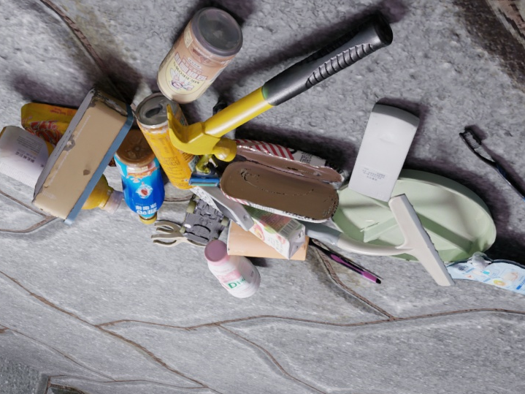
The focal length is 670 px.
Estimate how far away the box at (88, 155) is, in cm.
87.6
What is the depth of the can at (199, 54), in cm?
72.9
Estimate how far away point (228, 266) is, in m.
1.128
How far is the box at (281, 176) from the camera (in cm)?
88.3
